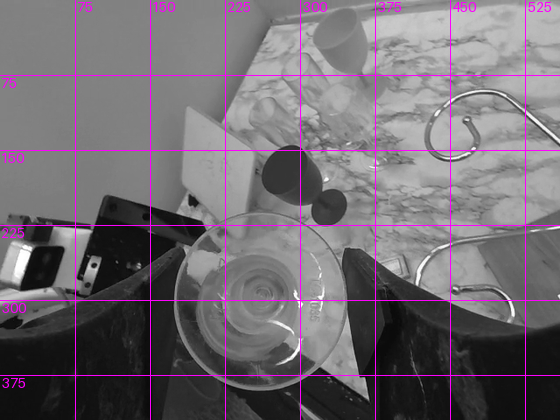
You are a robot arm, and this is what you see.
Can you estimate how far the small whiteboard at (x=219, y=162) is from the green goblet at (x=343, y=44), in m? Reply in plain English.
The estimated distance from the small whiteboard at (x=219, y=162) to the green goblet at (x=343, y=44) is 0.331 meters.
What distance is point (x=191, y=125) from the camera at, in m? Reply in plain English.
Point (x=191, y=125) is at a depth of 0.792 meters.
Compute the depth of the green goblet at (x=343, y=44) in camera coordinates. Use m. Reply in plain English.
The z-distance from the camera to the green goblet at (x=343, y=44) is 0.554 meters.
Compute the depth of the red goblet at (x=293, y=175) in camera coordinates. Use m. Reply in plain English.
The range from the camera to the red goblet at (x=293, y=175) is 0.510 meters.
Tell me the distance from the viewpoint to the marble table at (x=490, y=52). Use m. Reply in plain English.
Looking through the camera, the marble table at (x=490, y=52) is about 0.581 meters away.
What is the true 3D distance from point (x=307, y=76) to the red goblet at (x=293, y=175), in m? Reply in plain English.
Point (x=307, y=76) and the red goblet at (x=293, y=175) sit about 0.151 meters from each other.
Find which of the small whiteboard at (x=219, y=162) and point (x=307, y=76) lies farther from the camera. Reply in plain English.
Between the small whiteboard at (x=219, y=162) and point (x=307, y=76), the more distant from the lens is the small whiteboard at (x=219, y=162).
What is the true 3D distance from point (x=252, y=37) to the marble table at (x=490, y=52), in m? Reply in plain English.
The distance from point (x=252, y=37) to the marble table at (x=490, y=52) is 0.643 meters.
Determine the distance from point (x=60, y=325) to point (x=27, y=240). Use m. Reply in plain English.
From point (x=60, y=325) to point (x=27, y=240) it is 0.280 meters.
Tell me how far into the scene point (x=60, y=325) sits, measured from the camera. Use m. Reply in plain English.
The camera sees point (x=60, y=325) at a depth of 0.071 meters.
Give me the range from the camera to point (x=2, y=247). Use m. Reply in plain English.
The distance between the camera and point (x=2, y=247) comes out to 0.682 meters.
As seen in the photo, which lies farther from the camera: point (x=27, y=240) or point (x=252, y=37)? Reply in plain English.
Between point (x=252, y=37) and point (x=27, y=240), the one that lies farther from the camera is point (x=252, y=37).
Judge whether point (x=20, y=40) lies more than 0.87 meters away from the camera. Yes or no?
No
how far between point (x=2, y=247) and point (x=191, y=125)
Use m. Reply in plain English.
The distance separating point (x=2, y=247) and point (x=191, y=125) is roughly 0.459 meters.
